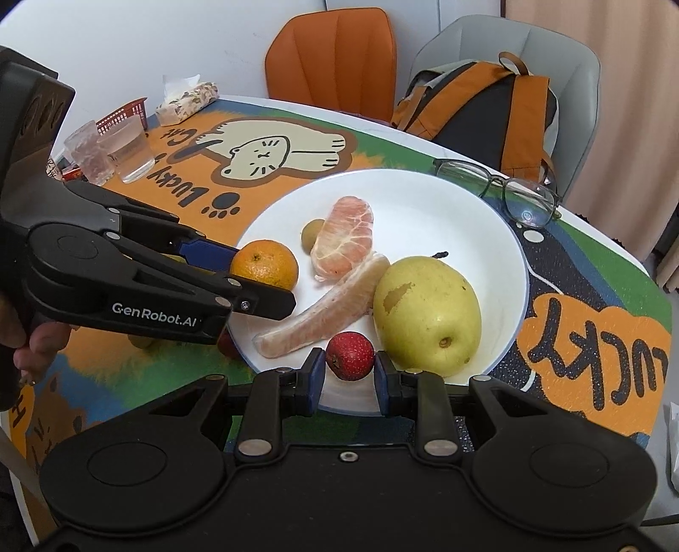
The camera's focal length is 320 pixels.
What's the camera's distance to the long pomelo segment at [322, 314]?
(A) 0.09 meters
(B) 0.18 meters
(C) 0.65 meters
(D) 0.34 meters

B

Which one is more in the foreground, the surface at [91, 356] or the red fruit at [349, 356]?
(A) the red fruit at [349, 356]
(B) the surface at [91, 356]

A

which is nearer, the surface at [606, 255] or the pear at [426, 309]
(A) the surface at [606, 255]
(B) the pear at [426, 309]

B

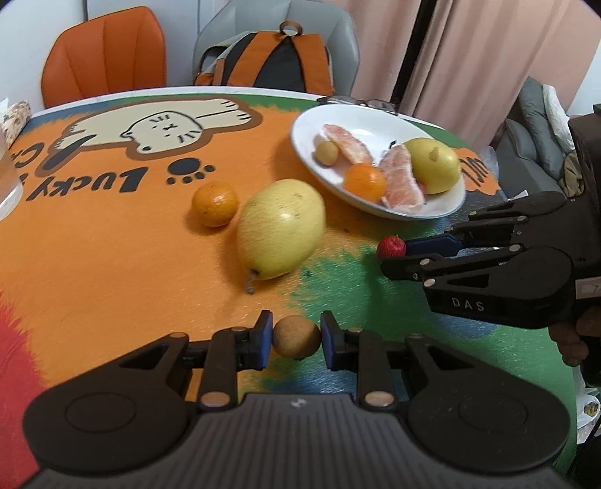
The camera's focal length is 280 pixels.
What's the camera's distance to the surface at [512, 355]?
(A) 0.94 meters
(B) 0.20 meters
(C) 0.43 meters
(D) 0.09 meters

B

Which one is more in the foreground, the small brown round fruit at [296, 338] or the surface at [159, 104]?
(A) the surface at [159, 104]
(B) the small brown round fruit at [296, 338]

B

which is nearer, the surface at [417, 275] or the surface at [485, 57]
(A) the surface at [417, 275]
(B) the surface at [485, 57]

A

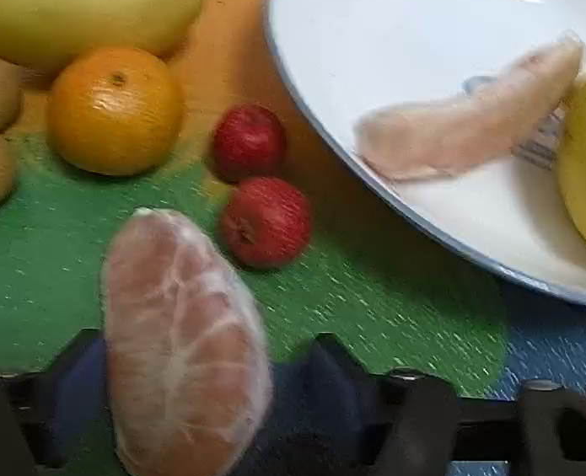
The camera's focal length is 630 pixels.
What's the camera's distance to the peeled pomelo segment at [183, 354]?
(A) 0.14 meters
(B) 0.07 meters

A

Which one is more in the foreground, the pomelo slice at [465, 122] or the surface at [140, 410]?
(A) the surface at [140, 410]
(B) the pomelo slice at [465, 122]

A

